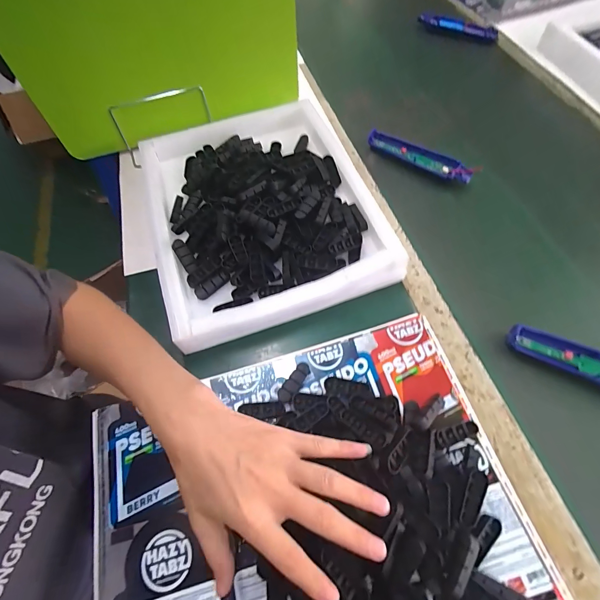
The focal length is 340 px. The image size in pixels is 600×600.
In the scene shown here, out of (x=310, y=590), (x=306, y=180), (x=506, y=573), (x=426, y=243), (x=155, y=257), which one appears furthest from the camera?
(x=426, y=243)

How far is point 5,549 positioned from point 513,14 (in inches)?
49.83

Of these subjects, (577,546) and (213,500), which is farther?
(577,546)

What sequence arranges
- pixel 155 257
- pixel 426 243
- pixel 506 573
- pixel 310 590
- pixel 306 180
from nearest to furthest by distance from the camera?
pixel 310 590
pixel 506 573
pixel 155 257
pixel 306 180
pixel 426 243

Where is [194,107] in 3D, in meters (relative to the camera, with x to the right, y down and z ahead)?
(-0.188, -0.343, 0.605)

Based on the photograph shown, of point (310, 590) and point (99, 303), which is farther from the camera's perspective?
point (99, 303)

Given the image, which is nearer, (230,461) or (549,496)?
(230,461)

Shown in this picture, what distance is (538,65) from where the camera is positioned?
65.2 centimetres

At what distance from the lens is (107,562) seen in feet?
0.98

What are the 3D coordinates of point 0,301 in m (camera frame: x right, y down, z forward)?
(-0.255, 0.001, 0.289)

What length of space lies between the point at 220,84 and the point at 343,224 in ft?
1.14

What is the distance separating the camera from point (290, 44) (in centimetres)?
51.2

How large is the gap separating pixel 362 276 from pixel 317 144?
28.7 centimetres

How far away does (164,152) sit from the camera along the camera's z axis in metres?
0.56

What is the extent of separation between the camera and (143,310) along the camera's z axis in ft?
1.44

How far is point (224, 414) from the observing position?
29.2cm

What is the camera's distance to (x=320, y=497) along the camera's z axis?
0.846ft

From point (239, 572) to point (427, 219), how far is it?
51.9 cm

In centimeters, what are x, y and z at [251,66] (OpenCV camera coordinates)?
(-7.4, -35.6, 51.6)

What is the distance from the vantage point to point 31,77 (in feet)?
1.43

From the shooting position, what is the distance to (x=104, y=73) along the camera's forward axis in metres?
0.46

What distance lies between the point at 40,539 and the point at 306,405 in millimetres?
262

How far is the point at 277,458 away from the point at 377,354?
0.17 m
